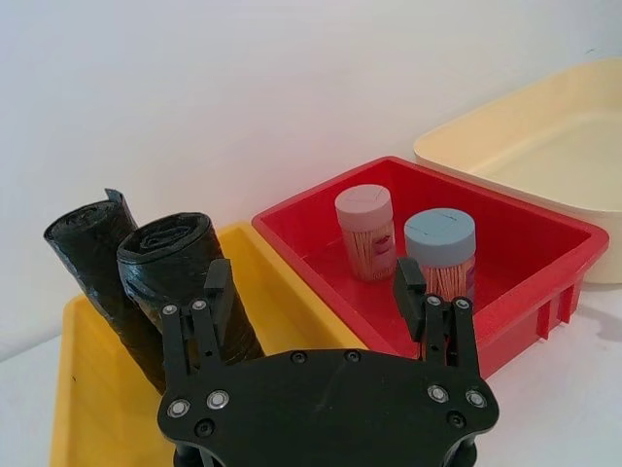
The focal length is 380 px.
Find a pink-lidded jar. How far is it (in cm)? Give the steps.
Location: (365, 230)
Edge pixels: (360, 184), (374, 279)
Size in the image = √((374 − 360)² + (279 − 184)²) = 96 px
True size ≈ 8.7 cm
Depth = focal length × true size / size in the image = 380 × 8.7 / 96 = 34.4 cm
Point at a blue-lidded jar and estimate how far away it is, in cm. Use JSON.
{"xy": [439, 249], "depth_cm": 25.6}
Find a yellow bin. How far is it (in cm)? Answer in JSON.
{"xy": [78, 389], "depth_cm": 24.6}
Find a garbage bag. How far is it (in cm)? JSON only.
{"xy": [171, 254], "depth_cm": 17.4}
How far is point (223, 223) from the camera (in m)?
0.454
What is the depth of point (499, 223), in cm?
30.9
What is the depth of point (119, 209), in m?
0.231
